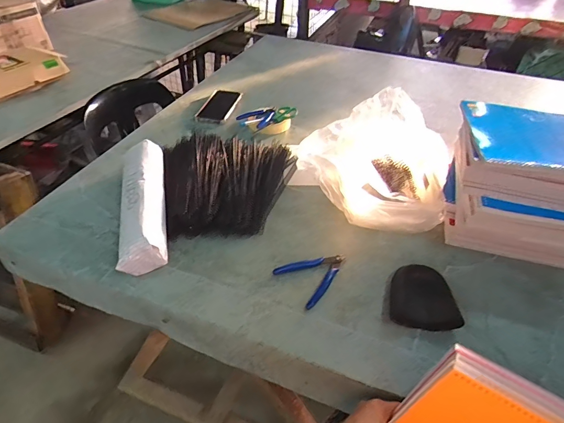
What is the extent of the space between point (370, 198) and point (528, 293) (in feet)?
0.97

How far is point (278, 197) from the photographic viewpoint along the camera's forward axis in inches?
28.70

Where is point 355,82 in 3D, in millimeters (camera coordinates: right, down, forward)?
(231, -404, 1139)

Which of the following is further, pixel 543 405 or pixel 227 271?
pixel 227 271

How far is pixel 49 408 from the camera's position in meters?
1.16

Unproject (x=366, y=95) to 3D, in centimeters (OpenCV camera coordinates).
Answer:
(26.9, -36.8, 115.7)

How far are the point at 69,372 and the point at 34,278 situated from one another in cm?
83.8

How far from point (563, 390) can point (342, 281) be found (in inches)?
12.89

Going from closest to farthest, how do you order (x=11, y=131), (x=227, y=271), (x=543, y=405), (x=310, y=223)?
(x=543, y=405) → (x=227, y=271) → (x=310, y=223) → (x=11, y=131)

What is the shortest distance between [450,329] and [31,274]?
2.293 ft

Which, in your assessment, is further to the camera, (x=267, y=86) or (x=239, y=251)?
(x=267, y=86)

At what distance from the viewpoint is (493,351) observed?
0.53m

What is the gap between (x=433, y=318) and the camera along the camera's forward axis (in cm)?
53.0

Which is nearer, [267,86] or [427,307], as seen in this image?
[427,307]

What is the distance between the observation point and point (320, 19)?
2.50 m

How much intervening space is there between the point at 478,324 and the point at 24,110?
141.9cm

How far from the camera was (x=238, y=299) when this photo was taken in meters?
0.55

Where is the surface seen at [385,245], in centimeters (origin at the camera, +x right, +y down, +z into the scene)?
(18.3, 6.1, 64.5)

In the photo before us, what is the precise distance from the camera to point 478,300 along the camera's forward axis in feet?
1.89

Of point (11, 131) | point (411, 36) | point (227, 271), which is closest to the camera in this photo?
point (227, 271)

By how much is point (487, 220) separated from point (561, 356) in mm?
216

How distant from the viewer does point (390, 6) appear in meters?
1.96

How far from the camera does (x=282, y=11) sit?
2.54 m
